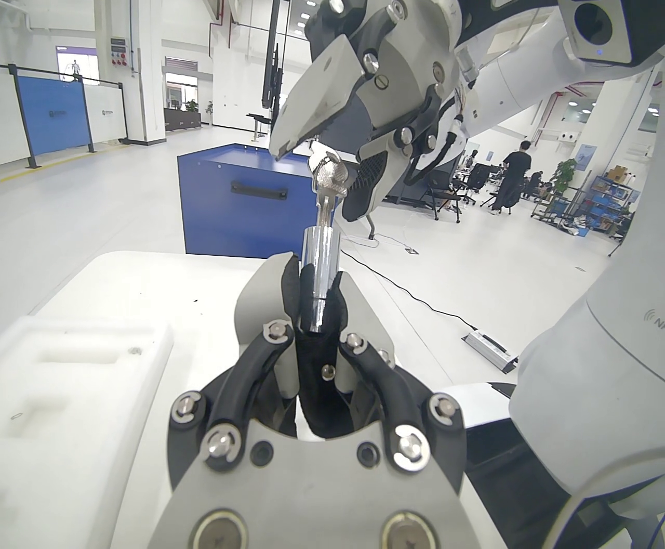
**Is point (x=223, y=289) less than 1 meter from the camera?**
yes

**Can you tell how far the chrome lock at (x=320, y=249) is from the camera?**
0.12 meters, roughly.

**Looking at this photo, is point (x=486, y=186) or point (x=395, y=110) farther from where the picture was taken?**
That's point (x=486, y=186).

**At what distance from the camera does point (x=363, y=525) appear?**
Close to 0.05 meters.

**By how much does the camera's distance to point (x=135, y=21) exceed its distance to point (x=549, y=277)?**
1.26 meters, approximately.

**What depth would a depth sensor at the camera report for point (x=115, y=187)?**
Roughly 2.66 meters.

